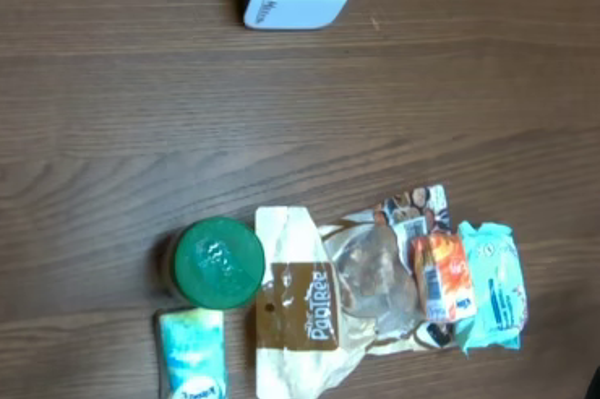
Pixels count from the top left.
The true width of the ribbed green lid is 2.5 inches.
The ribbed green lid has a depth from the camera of 14.6 inches.
